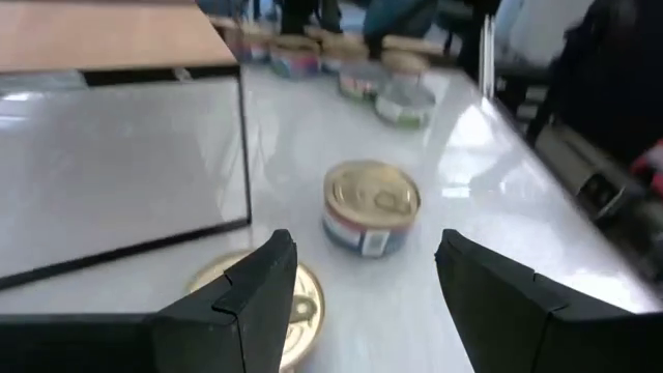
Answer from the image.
Find the left/right offset of the small round metal tin @ (406,99) relative to the tips of the gripper. Answer: 3.8 in to the right
how far is the small round metal tin @ (406,99) in front of gripper along the direction its pointing Answer: roughly 17.0 in
